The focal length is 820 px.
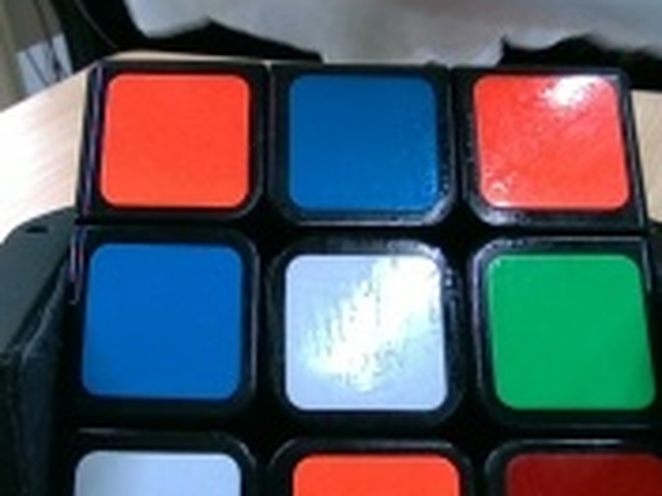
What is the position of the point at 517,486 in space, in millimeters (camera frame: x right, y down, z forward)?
(18, 23, 82)

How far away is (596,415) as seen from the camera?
0.085m

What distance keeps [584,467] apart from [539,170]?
32 millimetres

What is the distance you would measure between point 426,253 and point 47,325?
4.0cm

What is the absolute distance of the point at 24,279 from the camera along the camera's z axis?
82mm

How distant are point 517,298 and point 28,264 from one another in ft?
0.171

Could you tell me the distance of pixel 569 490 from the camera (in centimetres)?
8.2

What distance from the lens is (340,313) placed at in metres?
0.087

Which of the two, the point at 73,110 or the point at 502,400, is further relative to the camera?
the point at 73,110

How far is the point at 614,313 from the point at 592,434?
1.3 centimetres

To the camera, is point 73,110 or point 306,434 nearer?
point 306,434

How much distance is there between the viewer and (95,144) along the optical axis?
90 millimetres

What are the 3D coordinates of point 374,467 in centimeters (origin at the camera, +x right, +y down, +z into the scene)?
(0.4, 2.2, 8.2)

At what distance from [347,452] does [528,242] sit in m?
0.030

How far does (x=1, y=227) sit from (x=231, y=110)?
0.358 m

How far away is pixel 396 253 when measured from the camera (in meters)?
0.089

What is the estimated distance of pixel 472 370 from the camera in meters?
0.086

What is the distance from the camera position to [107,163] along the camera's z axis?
3.52 inches

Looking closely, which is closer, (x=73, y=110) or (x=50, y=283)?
(x=50, y=283)

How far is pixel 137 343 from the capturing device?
0.084 metres

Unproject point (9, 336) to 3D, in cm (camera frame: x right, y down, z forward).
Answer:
(-2.9, 0.8, 7.1)
